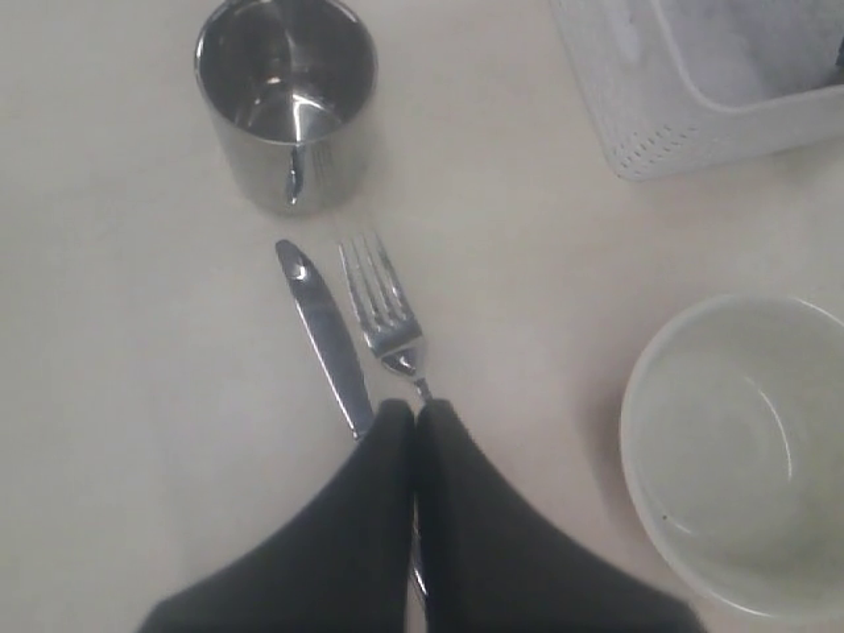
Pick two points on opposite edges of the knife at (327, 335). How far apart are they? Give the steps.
Real span ≈ 1.6 cm
Edge pixels: (312, 343), (345, 328)
Span in the image = sqrt((345 - 312)^2 + (343 - 328)^2) = 36 px
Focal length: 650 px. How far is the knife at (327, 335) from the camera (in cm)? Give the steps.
Depth = focal length * real span / span in the image = 650 * 1.6 / 36 = 28.9 cm
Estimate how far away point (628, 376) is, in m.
0.309
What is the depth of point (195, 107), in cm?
31.8
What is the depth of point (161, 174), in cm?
30.6
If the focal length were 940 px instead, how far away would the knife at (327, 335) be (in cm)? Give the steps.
Depth = focal length * real span / span in the image = 940 * 1.6 / 36 = 41.8 cm
